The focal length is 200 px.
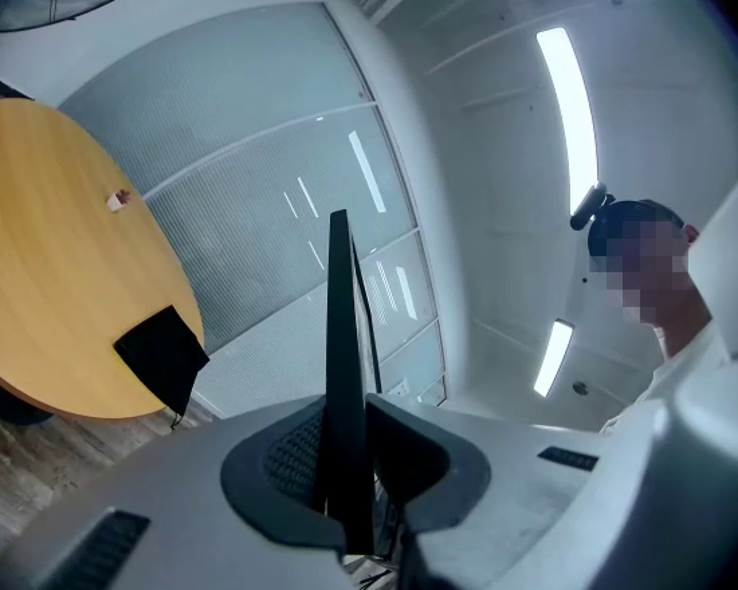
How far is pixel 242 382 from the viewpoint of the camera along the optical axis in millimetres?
1345

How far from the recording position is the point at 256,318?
4.210 feet

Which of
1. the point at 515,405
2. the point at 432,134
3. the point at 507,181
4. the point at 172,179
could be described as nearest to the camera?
the point at 172,179

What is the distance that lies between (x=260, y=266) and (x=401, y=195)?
123.1cm

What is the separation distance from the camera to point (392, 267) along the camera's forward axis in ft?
5.727

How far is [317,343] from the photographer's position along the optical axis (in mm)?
1587

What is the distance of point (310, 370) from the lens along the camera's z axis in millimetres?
1629

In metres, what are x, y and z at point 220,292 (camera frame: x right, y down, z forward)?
(-0.955, -0.015, 1.115)

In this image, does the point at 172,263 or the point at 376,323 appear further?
the point at 376,323

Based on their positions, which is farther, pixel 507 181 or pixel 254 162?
pixel 507 181

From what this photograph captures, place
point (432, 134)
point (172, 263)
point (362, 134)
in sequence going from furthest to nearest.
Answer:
point (432, 134), point (362, 134), point (172, 263)

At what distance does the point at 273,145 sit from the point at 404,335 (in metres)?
1.980

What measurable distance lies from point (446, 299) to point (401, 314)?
2.057 feet

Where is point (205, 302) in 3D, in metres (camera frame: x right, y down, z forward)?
(-1.051, 0.047, 1.076)

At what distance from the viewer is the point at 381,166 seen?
56.10 inches

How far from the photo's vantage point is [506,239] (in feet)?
7.208

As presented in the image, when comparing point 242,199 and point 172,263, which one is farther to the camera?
point 242,199

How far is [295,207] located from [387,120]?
100.9 centimetres

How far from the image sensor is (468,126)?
1704mm

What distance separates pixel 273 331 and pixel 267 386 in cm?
52.1

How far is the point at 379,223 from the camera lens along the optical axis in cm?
155.7

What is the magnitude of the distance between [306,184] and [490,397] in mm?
4038

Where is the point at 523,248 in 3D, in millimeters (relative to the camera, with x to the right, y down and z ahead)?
(1776, -524, 2027)
